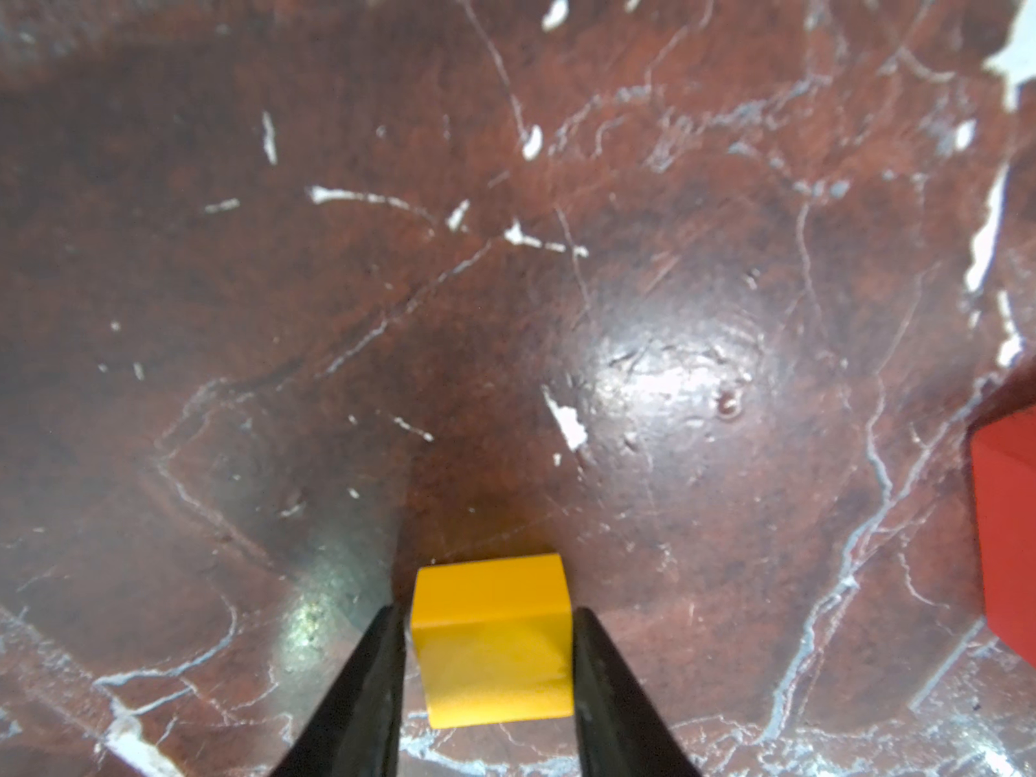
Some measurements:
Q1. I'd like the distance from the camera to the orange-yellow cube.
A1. 0.084 m.

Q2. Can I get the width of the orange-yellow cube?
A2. 0.030 m.

